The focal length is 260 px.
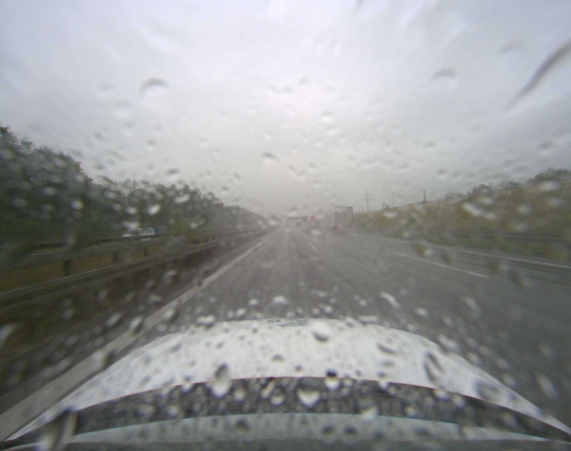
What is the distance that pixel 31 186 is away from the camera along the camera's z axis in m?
29.5

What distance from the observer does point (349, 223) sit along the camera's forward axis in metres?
37.2

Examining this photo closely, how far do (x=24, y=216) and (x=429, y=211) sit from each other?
4978 centimetres

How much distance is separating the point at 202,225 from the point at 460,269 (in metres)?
10.5

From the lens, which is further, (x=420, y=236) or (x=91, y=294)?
(x=420, y=236)

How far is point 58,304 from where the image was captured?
4.70 meters

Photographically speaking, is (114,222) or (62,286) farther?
(114,222)

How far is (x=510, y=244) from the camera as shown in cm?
1488

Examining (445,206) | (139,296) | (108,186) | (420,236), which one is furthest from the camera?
(108,186)

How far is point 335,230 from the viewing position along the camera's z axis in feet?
122

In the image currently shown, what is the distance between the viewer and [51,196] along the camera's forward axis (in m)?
33.0

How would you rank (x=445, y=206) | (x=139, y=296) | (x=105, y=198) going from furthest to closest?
(x=105, y=198) > (x=445, y=206) > (x=139, y=296)

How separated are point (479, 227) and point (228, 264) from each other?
2159 cm

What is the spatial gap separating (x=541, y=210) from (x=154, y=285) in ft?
78.4

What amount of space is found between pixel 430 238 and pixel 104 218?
152 feet

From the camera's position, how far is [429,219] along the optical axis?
31.0 meters

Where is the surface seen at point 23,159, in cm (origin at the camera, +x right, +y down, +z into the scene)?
(-2840, -707, 2740)

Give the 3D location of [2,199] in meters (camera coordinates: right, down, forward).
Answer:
(-29.85, -2.75, 26.73)

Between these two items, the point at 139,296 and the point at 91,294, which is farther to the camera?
the point at 139,296

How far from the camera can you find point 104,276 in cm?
534

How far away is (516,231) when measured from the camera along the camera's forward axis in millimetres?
17531

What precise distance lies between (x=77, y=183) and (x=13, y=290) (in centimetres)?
4169

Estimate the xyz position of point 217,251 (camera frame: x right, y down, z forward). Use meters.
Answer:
(-3.77, 1.43, 14.09)
